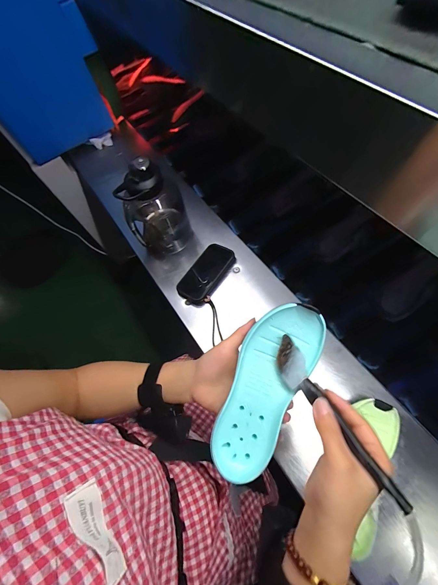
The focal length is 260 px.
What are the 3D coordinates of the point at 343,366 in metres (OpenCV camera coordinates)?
(0.244, 0.145, 0.507)

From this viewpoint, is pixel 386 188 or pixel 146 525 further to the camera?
pixel 386 188

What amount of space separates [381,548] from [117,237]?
134.3cm

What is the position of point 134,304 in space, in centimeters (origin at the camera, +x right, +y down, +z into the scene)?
(-57.1, 8.0, 173.9)

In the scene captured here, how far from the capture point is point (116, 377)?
0.35 m

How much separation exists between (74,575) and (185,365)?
0.20 metres

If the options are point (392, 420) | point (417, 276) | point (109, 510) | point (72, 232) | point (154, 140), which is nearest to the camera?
point (109, 510)

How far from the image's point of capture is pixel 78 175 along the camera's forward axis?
994 mm

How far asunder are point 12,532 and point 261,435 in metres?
0.22

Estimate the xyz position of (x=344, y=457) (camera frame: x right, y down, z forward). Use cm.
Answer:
(10.9, 14.2, 22.3)

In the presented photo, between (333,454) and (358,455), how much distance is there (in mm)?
28

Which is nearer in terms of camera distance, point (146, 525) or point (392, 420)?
point (146, 525)

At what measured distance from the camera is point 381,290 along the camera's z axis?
0.59 metres

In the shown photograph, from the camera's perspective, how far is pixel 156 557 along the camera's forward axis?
253 mm

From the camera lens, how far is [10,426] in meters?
0.20

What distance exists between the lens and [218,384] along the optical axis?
323mm

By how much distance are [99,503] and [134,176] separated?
489 mm

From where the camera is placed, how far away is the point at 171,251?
2.163ft

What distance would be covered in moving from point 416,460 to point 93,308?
182.0 cm

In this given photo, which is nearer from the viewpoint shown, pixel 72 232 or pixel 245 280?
pixel 245 280

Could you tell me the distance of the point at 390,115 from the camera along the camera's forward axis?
1.915 feet

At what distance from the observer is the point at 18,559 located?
0.15 m

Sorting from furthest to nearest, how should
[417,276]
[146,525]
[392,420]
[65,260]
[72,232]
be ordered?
1. [65,260]
2. [72,232]
3. [417,276]
4. [392,420]
5. [146,525]
